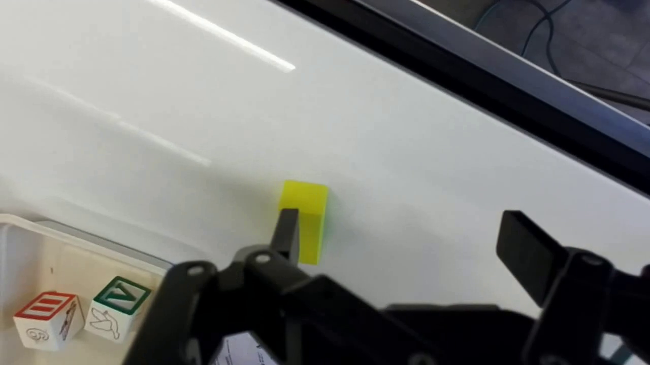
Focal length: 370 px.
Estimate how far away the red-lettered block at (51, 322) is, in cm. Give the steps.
Real size ~ 4.2 cm
Edge pixels: (33, 299), (67, 341)
Size in the image = sqrt((67 - 33)**2 + (341 - 299)**2) = 54 px
Depth = focal length * real size / size in the image = 370 * 4.2 / 54 = 28.8 cm
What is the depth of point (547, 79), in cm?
26.1
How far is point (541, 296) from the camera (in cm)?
13.1
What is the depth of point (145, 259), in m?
0.280
